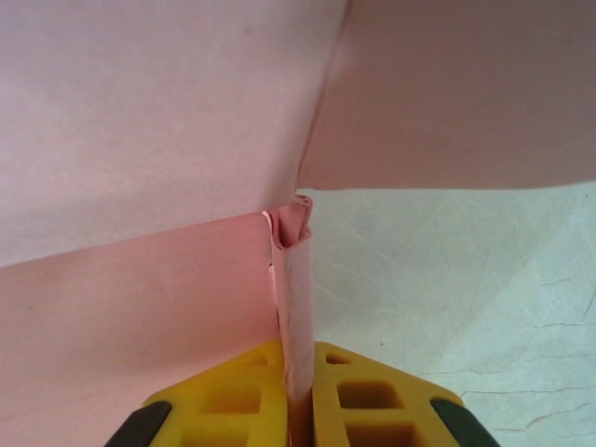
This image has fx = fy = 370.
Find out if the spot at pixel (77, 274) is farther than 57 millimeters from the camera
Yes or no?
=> yes
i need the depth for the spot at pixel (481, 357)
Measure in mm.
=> The spot at pixel (481, 357) sits about 125 millimeters away.
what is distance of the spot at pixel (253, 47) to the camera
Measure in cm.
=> Depth: 9.3 centimeters.
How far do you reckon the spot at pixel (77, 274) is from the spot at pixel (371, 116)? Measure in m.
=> Just about 0.092 meters.
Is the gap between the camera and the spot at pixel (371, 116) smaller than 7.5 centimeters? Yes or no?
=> no
